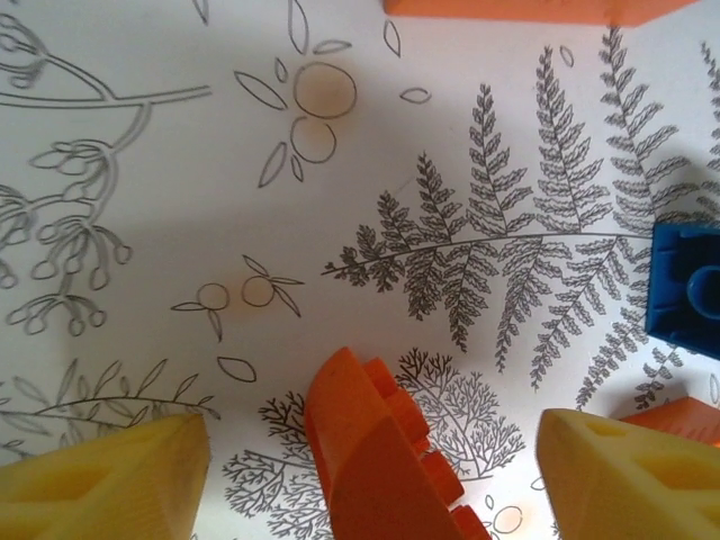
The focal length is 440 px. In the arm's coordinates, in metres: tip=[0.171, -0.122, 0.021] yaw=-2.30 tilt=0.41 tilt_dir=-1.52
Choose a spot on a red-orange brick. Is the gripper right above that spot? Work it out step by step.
Red-orange brick: pixel (376, 456)
Where the gripper would land: (372, 431)
Offset right in the picture ≈ -0.005 m
Offset up in the picture ≈ 0.004 m
Picture right, in the arm's axes = (cos(yaw), sin(yaw)) = (cos(-2.30), sin(-2.30)) = (-0.666, -0.746)
Picture up, in the arm's axes = (-sin(yaw), cos(yaw)) = (0.746, -0.666)
Move = offset right · picture right + offset up · picture up = -0.005 · (-0.666, -0.746) + 0.004 · (0.746, -0.666) = (0.006, 0.001) m
New position = tip + move = (0.171, -0.122) + (0.006, 0.001) = (0.177, -0.121) m
Distance to move = √(0.006² + 0.001²) = 0.006 m
Lined up (within 0.02 m)? 0.006 < 0.02, so yes
